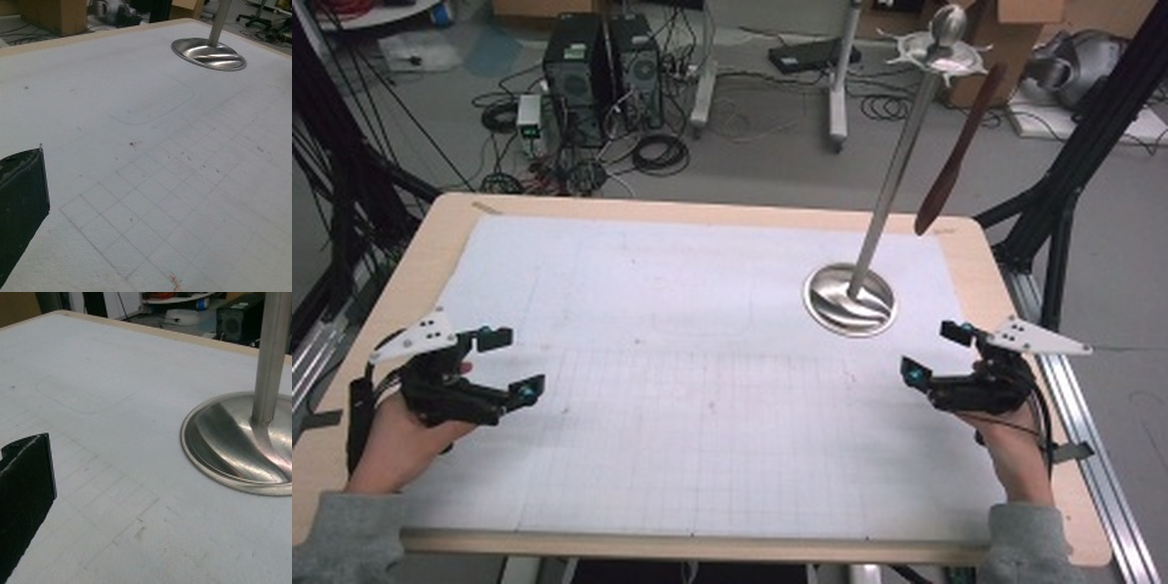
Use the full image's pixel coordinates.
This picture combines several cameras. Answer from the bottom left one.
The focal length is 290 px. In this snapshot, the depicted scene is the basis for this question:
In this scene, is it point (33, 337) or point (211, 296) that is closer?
point (33, 337)

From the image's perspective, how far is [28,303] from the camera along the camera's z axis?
1847 mm

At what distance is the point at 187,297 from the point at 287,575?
287.1 cm

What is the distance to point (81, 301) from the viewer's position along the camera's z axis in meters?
1.788

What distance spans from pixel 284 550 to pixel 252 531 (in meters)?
0.021

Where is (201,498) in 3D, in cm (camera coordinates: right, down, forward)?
(4.0, 4.4, 20.8)

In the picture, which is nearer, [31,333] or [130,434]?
[130,434]

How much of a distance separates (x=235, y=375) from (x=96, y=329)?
329 mm

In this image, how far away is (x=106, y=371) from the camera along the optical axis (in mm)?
406

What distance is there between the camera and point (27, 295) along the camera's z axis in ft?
5.985

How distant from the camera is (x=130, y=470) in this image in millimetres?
241

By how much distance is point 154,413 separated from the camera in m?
0.303

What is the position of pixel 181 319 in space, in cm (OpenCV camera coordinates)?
(31.7, -106.8, 256.5)

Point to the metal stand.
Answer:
(262, 445)

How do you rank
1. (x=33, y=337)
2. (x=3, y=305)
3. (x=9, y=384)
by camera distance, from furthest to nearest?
(x=3, y=305)
(x=33, y=337)
(x=9, y=384)

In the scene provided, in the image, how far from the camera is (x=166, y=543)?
0.603ft

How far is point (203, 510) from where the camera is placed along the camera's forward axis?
0.200 metres

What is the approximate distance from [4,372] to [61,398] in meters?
0.160
